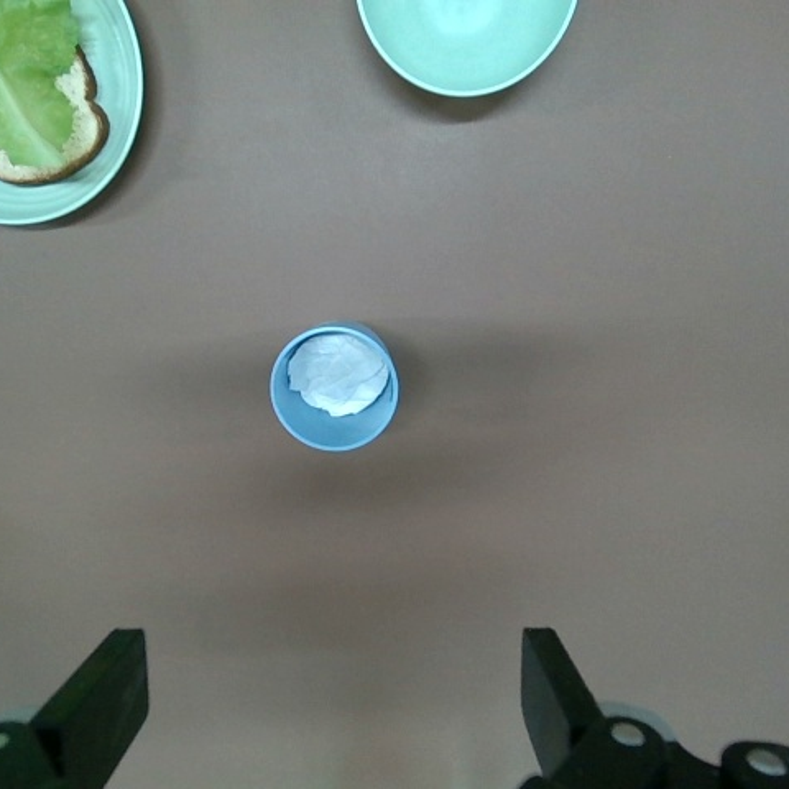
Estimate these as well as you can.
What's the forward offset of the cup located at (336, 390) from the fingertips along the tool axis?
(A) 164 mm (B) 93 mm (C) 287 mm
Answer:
C
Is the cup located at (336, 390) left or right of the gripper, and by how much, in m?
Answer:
Left: 0.019 m
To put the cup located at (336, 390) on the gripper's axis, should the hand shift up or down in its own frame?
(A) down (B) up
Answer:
B
